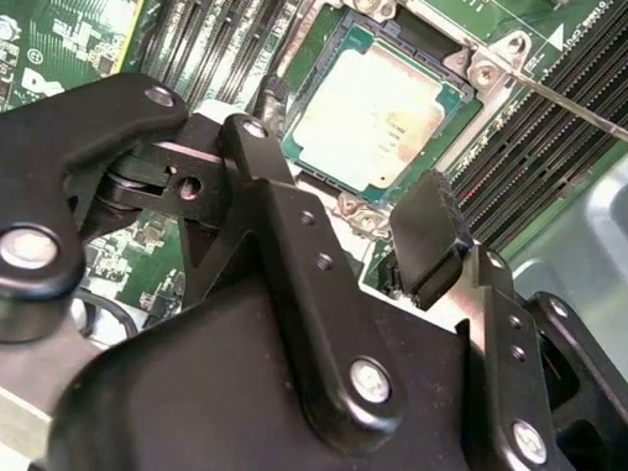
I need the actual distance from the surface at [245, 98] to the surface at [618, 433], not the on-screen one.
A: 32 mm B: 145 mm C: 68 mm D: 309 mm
B

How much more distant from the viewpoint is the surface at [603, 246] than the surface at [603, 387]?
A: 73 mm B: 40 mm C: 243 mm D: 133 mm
A

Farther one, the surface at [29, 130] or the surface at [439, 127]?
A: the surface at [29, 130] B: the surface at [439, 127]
B

